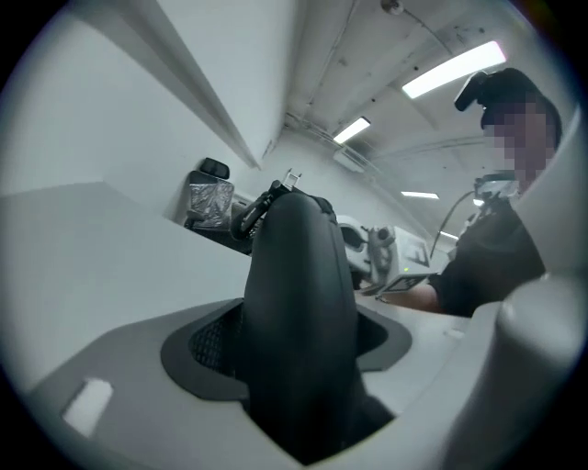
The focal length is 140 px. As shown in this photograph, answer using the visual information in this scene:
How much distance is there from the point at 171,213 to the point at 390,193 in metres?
5.410

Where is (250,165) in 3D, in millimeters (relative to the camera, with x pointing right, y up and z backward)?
(-956, 1570, -2952)

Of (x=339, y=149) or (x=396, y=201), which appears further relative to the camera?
(x=396, y=201)

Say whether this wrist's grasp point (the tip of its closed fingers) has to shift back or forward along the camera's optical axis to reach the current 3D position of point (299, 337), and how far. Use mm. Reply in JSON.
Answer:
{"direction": "back", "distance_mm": 37}

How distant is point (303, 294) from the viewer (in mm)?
82

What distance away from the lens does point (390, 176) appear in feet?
11.778

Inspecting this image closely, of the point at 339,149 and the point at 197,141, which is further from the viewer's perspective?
the point at 339,149

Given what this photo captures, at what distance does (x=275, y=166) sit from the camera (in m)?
3.729

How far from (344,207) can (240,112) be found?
3.754m

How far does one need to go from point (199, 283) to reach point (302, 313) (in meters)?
0.304

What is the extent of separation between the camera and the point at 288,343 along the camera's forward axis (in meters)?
0.073

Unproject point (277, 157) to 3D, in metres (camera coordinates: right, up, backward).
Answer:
(-0.398, 2.185, -3.678)

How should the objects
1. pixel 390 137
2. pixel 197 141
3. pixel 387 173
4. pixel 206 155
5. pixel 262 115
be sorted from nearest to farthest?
pixel 197 141, pixel 206 155, pixel 262 115, pixel 390 137, pixel 387 173

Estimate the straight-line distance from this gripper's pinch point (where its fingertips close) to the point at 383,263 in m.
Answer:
0.136

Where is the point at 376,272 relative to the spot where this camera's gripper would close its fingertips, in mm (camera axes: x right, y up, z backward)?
(110, -1, -64)

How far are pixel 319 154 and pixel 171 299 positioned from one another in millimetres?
4454

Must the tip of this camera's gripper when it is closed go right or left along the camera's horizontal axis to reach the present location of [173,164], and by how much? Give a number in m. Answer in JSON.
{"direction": "left", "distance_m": 0.894}

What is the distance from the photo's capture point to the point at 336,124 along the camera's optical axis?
8.645 feet

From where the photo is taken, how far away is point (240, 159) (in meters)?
2.166

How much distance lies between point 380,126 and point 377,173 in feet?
5.974

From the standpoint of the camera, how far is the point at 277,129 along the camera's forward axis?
308.6cm

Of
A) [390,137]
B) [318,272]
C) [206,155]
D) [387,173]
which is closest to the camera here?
[318,272]

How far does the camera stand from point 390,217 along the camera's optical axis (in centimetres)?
431.4

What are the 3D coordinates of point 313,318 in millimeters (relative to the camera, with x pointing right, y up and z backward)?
(13, -52, -76)

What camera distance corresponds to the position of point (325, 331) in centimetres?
7.4

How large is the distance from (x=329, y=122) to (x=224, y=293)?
3.776 meters

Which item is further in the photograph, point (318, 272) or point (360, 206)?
point (360, 206)
